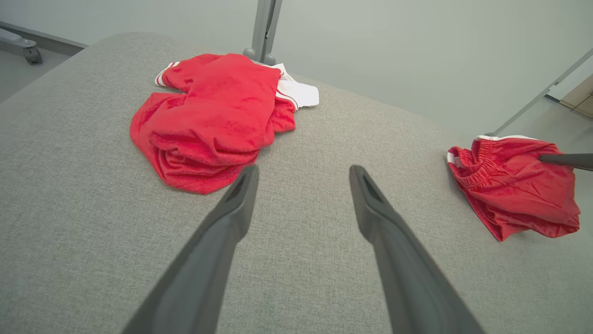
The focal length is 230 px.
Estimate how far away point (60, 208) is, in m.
0.193
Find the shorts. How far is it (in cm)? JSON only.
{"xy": [514, 190], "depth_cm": 30.4}
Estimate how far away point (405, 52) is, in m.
0.688
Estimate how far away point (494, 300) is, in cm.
25.7
